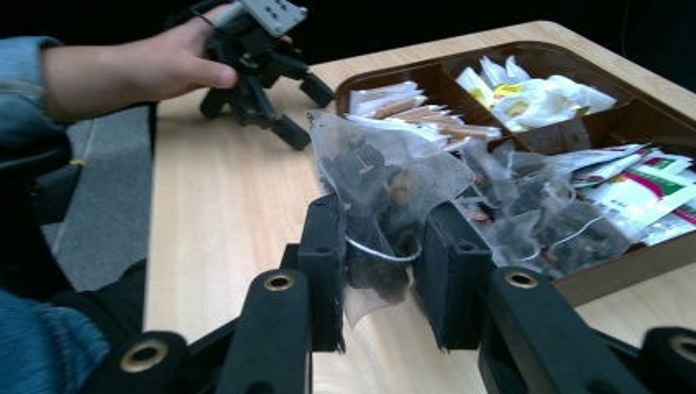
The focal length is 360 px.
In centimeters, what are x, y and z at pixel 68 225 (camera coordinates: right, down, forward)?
(-98.3, 10.2, 124.7)

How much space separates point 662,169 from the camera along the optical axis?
0.265 meters

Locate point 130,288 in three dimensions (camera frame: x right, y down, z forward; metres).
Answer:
(-0.224, 0.094, 0.366)

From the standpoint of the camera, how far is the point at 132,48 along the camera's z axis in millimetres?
330

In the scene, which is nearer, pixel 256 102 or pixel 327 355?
pixel 327 355

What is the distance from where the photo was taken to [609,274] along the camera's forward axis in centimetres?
21.6

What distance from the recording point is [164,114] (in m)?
0.433

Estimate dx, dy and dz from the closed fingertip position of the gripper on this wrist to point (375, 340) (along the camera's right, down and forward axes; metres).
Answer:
(0.010, 0.089, 0.125)

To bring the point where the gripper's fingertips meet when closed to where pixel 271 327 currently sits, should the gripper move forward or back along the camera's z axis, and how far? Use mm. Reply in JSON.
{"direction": "back", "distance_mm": 55}

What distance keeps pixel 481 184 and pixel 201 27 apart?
0.287 m

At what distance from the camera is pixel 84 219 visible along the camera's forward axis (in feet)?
4.143

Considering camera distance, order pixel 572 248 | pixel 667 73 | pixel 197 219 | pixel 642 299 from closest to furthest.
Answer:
1. pixel 572 248
2. pixel 642 299
3. pixel 197 219
4. pixel 667 73

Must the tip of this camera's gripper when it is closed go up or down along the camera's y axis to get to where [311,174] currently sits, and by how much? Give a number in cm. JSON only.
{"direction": "up", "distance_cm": 2.8}

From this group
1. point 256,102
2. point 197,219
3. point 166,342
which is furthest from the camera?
point 256,102

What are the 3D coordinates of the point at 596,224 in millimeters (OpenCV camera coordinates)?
(157, 17, 223)

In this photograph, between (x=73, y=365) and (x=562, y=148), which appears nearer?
(x=73, y=365)

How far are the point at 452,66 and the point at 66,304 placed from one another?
45.9cm

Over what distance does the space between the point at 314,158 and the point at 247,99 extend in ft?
0.280

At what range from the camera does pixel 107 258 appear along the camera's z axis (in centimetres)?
114.4

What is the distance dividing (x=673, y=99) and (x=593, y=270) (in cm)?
34.9

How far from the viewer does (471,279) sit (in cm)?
7.4

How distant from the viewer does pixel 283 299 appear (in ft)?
0.208

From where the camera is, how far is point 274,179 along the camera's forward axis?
346 millimetres

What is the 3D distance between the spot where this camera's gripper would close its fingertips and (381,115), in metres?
0.244

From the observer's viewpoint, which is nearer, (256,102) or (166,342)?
(166,342)

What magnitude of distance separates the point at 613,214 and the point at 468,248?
9.24 inches
